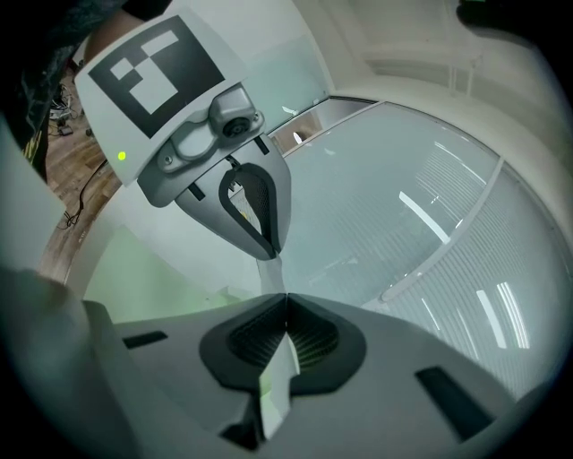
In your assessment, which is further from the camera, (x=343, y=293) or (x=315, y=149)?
(x=315, y=149)

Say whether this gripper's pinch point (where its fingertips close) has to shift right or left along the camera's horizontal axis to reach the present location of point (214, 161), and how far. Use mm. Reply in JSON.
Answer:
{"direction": "left", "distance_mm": 49}

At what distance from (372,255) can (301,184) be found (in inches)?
19.15

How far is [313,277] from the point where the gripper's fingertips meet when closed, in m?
0.421

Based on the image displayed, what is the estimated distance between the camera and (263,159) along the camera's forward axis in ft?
0.358

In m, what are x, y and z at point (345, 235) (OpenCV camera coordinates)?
(0.224, 0.034, 0.489)

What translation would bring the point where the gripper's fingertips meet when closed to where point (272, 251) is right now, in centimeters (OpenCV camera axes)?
(-0.7, -2.7, 3.0)

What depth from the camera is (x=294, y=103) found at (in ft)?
3.924

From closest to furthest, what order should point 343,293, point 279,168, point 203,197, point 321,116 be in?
point 203,197 < point 279,168 < point 343,293 < point 321,116

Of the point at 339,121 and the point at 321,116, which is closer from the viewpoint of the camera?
the point at 339,121

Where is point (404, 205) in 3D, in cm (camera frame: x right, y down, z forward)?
(43.7, -7.6, 40.5)

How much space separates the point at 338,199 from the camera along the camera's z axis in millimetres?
561

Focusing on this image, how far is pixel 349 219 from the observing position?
50.4 cm

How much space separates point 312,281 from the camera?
481mm

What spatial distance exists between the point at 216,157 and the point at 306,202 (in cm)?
57.6

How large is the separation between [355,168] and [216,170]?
65.3cm

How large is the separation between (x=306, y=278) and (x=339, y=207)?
32.0cm

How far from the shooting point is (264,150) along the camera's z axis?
0.355 feet

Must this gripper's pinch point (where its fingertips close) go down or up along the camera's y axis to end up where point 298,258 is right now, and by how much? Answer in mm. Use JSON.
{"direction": "down", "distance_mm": 81}

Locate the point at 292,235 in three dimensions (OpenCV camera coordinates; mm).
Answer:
(28, 41, 617)

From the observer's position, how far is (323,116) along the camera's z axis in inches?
48.13

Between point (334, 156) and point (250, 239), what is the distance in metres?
0.735

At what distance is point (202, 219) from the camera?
9.8 centimetres

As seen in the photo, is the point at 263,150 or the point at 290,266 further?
the point at 290,266

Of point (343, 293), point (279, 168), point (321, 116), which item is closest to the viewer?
point (279, 168)

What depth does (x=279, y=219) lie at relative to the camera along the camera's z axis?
12.9cm

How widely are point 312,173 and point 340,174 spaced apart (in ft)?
0.505
